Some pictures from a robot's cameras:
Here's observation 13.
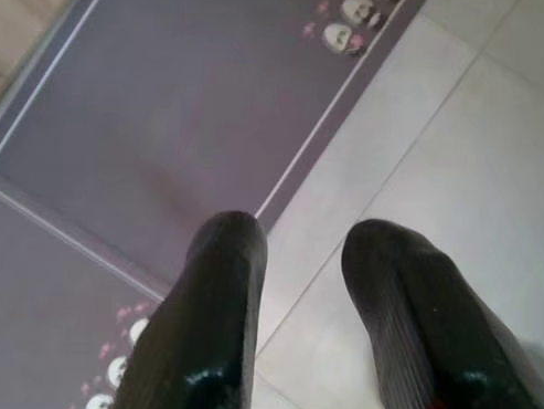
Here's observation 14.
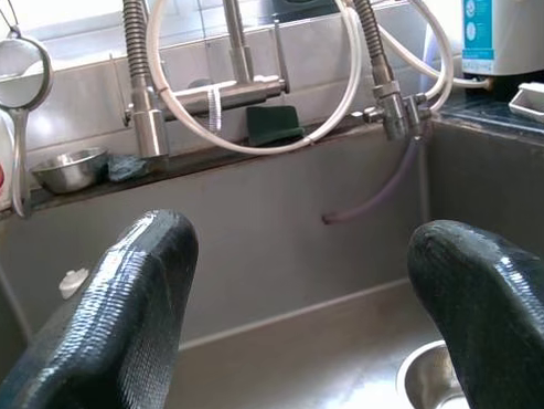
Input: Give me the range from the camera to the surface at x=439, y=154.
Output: Approximately 504 mm.
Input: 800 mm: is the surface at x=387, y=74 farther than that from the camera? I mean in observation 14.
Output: no
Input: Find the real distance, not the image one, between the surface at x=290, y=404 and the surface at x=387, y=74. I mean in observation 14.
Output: Roughly 339 mm.
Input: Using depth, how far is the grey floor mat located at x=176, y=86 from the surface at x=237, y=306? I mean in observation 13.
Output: Roughly 662 mm.
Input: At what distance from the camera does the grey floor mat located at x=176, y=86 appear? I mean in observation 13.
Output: Estimated at 680 mm.
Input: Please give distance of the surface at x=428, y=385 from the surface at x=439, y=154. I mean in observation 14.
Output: Looks like 251 mm.
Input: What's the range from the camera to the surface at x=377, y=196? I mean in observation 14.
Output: It's roughly 553 mm from the lens.
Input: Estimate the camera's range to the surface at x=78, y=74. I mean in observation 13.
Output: Depth: 693 mm.
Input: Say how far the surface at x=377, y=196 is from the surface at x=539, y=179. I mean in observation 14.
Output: Looks like 207 mm.
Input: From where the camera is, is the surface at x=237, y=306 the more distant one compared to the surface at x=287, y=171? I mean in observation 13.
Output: no
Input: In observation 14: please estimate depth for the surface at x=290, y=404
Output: The surface at x=290, y=404 sits about 454 mm away.
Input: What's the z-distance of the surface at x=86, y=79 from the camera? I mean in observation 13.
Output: About 692 mm.
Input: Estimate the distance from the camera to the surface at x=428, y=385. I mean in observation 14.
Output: It's about 403 mm away.
